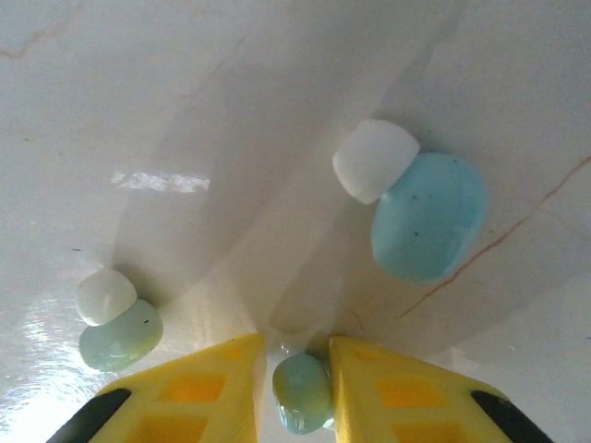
**Question:** Could you tell me how far apart the pale blue earbud at 429,213 and the mint earbud at 303,392 really are (cm)? Answer in JSON.
**Answer:** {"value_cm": 5.5}

**Question:** how far point 319,174 from point 339,422
Give it in cm. Answer in JSON.
**Answer:** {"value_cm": 5.6}

**Question:** camera distance: the mint earbud at 303,392 less than the pale blue earbud at 429,213? Answer in JSON.
**Answer:** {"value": false}

**Question:** Say the depth of point 287,34. Give it in cm. Answer in JSON.
**Answer:** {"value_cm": 5.0}

**Question:** What's the depth to point 315,254 (cm)? Answer in JSON.
**Answer:** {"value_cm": 7.3}

